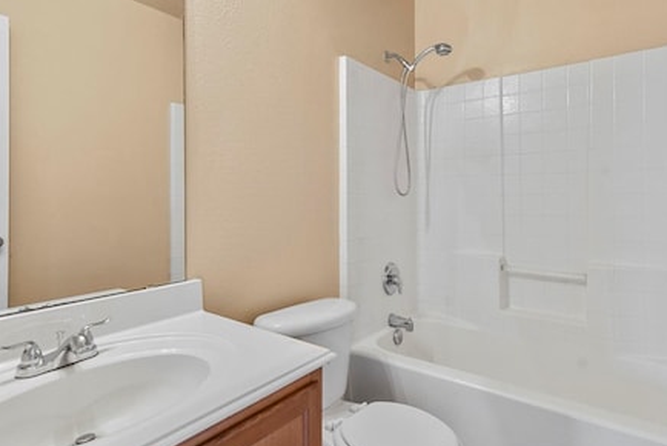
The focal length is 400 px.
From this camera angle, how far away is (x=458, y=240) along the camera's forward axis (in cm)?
233

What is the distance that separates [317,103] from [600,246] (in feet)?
4.97

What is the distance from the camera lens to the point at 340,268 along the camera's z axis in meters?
1.87

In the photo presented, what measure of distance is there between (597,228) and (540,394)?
3.02 ft

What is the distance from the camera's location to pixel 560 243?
2.02 m

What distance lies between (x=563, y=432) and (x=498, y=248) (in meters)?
1.02

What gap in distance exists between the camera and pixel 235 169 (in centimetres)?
139

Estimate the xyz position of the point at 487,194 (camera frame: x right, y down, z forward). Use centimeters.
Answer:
(87, -17, 222)

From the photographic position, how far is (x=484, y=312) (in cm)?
222

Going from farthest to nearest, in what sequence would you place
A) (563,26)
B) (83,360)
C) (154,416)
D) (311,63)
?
(563,26), (311,63), (83,360), (154,416)

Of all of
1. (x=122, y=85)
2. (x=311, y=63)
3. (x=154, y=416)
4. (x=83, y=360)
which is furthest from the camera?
(x=311, y=63)

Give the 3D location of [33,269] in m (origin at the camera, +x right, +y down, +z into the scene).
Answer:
(-0.68, 0.10, 0.93)

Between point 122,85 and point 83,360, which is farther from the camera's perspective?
point 122,85

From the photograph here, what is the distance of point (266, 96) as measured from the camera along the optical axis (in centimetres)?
148

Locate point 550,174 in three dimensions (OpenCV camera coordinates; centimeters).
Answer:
(113, -26, 203)

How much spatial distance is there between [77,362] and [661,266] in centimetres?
222

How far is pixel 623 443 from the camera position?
1261 millimetres

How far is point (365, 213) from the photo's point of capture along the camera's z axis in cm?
199

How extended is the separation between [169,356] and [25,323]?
1.03 feet

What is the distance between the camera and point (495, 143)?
2.18m

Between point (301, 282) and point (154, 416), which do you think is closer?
point (154, 416)

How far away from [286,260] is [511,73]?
1604 millimetres

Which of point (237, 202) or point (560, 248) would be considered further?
point (560, 248)
